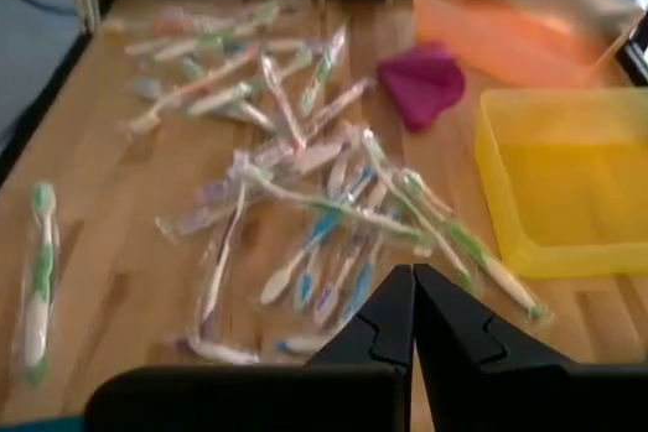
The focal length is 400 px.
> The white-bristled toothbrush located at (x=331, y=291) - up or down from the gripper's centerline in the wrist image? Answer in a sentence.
Head down to aim at the white-bristled toothbrush located at (x=331, y=291).
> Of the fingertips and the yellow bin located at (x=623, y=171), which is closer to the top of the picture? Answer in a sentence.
The yellow bin located at (x=623, y=171) is closer to the top edge than the fingertips.
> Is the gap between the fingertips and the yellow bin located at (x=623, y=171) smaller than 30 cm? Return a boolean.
false
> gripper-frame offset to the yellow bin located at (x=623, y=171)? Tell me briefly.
You'd move 25.1 cm right, 5.7 cm down and 32.1 cm forward.
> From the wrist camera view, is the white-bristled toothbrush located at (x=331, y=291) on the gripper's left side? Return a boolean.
true
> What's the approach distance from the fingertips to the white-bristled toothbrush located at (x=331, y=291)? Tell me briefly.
About 19.0 cm, forward only.
